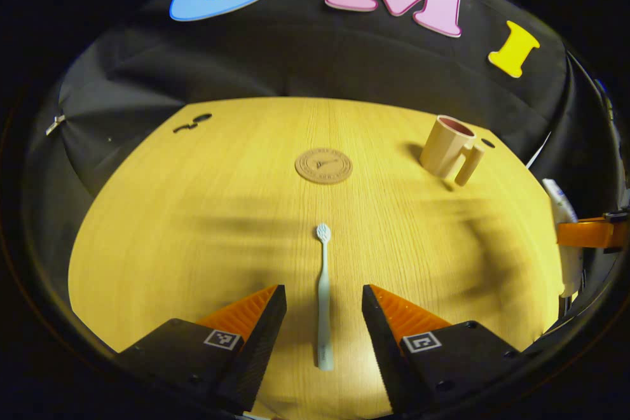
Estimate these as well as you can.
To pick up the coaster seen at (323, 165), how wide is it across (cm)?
approximately 8.9 centimetres

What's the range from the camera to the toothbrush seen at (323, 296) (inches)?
approximately 6.8 inches

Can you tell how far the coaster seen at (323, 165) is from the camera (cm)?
approximately 30.4 centimetres

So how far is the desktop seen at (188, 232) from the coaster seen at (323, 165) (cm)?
approximately 21.7 centimetres

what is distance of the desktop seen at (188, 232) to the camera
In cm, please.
approximately 20.3 centimetres

